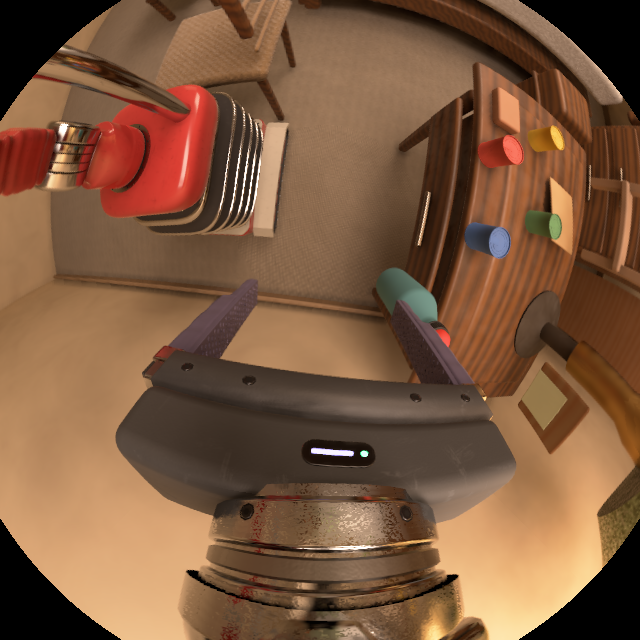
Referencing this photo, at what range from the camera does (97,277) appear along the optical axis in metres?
1.226

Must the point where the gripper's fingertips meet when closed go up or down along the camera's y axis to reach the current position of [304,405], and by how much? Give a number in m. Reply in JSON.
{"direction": "down", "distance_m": 0.043}

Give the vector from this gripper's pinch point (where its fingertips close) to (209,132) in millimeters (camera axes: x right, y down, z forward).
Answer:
(-251, -398, 130)

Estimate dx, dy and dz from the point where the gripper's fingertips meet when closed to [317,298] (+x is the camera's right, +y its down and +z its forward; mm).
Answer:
(-21, -110, 1135)

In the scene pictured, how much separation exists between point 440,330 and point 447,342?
18 mm

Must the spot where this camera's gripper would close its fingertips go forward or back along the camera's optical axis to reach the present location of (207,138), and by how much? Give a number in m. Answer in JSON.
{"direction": "forward", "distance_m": 0.134}

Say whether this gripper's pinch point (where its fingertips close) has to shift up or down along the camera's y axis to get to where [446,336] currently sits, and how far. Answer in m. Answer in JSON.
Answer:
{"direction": "down", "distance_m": 0.037}

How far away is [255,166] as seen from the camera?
779 mm

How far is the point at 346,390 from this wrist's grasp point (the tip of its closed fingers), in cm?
14.0

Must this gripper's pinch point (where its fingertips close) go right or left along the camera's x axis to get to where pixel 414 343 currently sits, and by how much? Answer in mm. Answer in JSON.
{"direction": "right", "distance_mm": 62}

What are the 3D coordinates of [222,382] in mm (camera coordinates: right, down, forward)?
(-32, 20, 68)

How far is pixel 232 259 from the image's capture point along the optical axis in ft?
4.064

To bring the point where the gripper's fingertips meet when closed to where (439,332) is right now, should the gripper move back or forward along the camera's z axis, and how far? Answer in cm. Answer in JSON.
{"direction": "forward", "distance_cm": 3.8}

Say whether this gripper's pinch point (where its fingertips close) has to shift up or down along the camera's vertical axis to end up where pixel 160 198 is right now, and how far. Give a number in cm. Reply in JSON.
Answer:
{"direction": "up", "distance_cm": 24.2}

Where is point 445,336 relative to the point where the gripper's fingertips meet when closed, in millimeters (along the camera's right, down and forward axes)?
(143, 37, 34)

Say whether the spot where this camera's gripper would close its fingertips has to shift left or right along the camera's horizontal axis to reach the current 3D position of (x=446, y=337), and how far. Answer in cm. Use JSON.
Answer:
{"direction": "right", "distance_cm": 14.4}

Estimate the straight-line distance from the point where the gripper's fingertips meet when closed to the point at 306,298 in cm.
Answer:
111.7

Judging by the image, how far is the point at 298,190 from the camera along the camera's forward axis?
1.065 meters
